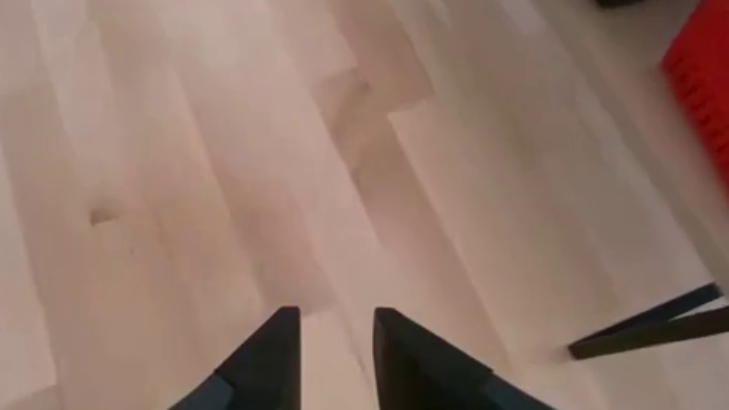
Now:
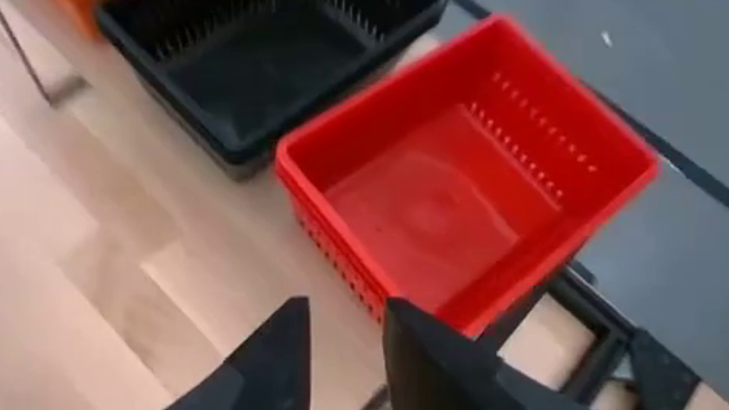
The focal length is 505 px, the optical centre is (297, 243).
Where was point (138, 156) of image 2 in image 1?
[414, 9]
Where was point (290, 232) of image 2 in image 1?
[645, 75]
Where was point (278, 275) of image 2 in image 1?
[526, 173]
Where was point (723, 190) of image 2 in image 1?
out of view
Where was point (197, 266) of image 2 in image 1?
[444, 134]
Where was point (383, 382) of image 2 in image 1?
[611, 325]
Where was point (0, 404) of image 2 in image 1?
[221, 192]
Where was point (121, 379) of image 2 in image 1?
[338, 213]
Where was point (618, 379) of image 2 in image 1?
out of view
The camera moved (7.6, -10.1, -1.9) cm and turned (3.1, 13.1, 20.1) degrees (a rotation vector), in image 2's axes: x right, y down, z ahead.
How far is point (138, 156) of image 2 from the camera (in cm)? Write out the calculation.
In image 1: (414, 9)
Lens distortion: small
Corrected for the turn = (414, 9) rotated by (-3.1, -13.1, -20.1) degrees = (218, 38)
Shift in y = 38 − 156 = -118 px
Pixels from centre = 38 − 243 = -205 px
Depth = (focal length × move down − pixels from centre × move ahead) ÷ shift = (505 × (-10.1) − (-205) × (-1.9)) ÷ (-118) = (-5100.5 − 389.5) ÷ (-118) = -5490 ÷ (-118) = 46.5 cm
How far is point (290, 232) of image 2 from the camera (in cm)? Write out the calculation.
In image 1: (645, 75)
Lens distortion: small
Corrected for the turn = (645, 75) rotated by (-3.1, -13.1, -20.1) degrees = (431, 43)
Shift in y = 43 − 232 = -189 px
Pixels from centre = 43 − 243 = -200 px
Depth = (focal length × move down − pixels from centre × move ahead) ÷ shift = (505 × (-10.1) − (-200) × (-1.9)) ÷ (-189) = (-5100.5 − 380) ÷ (-189) = -5480.5 ÷ (-189) = 29.0 cm
